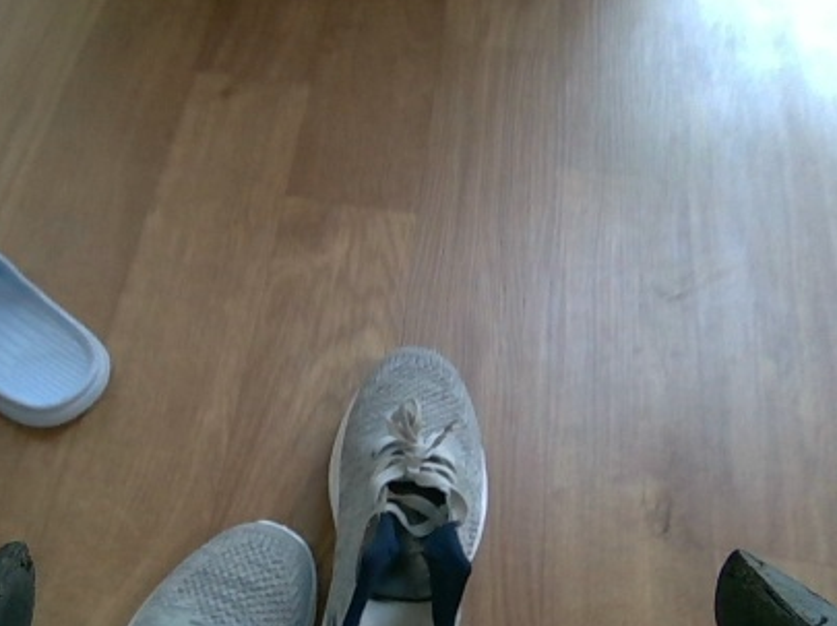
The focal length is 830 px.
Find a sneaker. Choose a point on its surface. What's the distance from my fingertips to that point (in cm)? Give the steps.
Where the fingertips would meet: at (373, 572), depth ≈ 10.0 cm
Sneaker: at (406, 459), depth ≈ 46.5 cm
Forward = object depth - fingertip depth = 46.5 - 10.0 = 36.5 cm
Right of the fingertips ≈ 4.7 cm
Down from the fingertips ≈ 1.8 cm
Distance = sqrt(forward^2 + right^2 + down^2) = sqrt(36.5^2 + 4.7^2 + 1.8^2) = 36.8 cm
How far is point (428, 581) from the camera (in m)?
0.447
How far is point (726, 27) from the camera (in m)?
0.741
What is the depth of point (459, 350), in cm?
59.1
